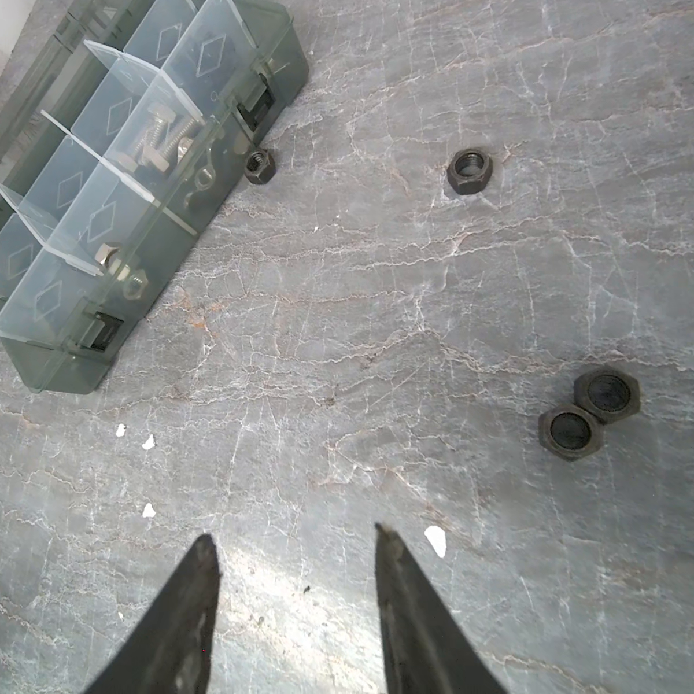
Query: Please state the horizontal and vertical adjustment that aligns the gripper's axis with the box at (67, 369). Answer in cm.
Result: Left by 15.6 cm and down by 5.8 cm.
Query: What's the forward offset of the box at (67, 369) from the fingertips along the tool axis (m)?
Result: 0.175 m.
